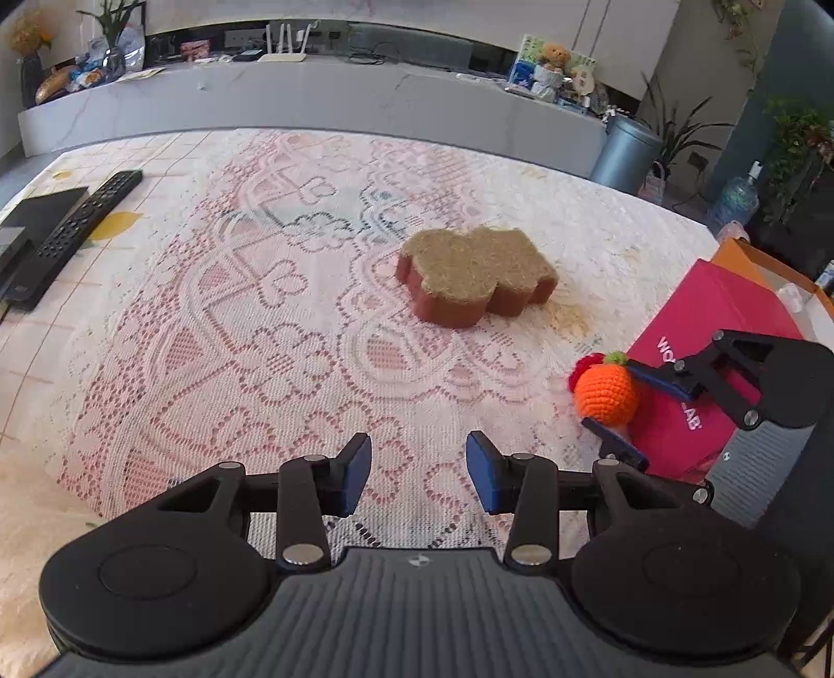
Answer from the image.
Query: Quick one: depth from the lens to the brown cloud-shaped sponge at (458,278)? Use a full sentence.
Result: The brown cloud-shaped sponge at (458,278) appears at a camera distance of 26.3 centimetres.
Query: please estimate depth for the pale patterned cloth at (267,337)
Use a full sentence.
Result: Relative to the camera, the pale patterned cloth at (267,337) sits at a depth of 23.8 centimetres.
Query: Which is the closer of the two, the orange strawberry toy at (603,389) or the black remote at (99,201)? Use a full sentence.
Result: Depth-wise, of the orange strawberry toy at (603,389) and the black remote at (99,201), the nearer is the orange strawberry toy.
